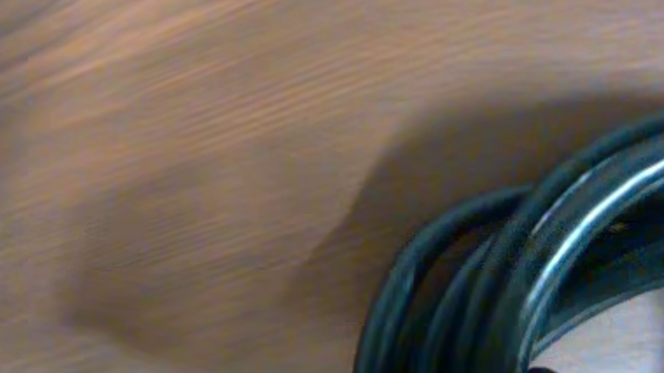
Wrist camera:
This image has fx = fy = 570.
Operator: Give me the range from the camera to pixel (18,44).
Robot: 117 mm.
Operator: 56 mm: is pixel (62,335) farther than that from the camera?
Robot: Yes.
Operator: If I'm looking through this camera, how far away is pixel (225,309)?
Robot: 109 mm.
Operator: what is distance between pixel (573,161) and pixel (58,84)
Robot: 100 mm.
